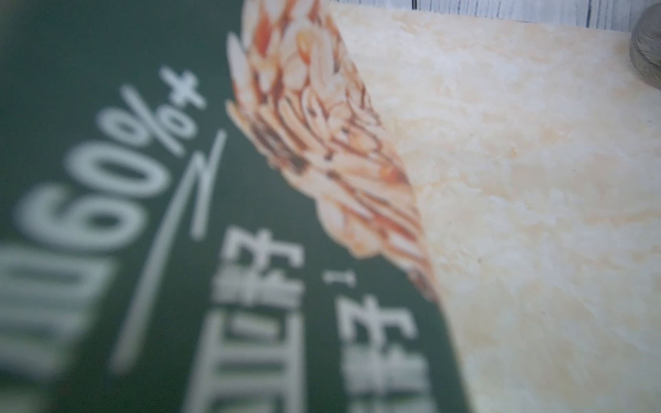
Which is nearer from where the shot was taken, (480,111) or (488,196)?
(488,196)

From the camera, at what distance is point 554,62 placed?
26.6cm

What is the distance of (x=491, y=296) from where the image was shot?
0.185 metres

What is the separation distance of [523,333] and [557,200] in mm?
118

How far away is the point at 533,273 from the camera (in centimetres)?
18.9

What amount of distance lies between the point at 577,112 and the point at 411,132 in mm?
172

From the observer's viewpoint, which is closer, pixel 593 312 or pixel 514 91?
pixel 593 312

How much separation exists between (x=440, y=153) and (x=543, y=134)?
106 mm

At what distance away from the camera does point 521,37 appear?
0.928 feet

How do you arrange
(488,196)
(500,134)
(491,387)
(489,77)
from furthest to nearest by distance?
(489,77) → (500,134) → (488,196) → (491,387)

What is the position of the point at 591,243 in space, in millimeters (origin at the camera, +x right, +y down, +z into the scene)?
(222, 21, 194)

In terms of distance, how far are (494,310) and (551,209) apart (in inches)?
4.12

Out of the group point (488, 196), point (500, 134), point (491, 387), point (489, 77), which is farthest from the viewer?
point (489, 77)

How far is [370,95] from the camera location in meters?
0.266

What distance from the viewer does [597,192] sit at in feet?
0.684

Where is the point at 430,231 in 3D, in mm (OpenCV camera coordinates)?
(92, 12, 207)

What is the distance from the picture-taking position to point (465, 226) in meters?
0.206

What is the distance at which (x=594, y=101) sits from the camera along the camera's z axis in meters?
0.243

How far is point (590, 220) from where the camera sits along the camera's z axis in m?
0.200

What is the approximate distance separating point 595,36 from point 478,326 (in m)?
0.357

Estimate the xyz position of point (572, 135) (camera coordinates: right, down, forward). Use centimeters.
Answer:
(24.4, -7.6, 23.1)

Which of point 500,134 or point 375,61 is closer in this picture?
point 500,134

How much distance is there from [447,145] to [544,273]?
13.2 centimetres
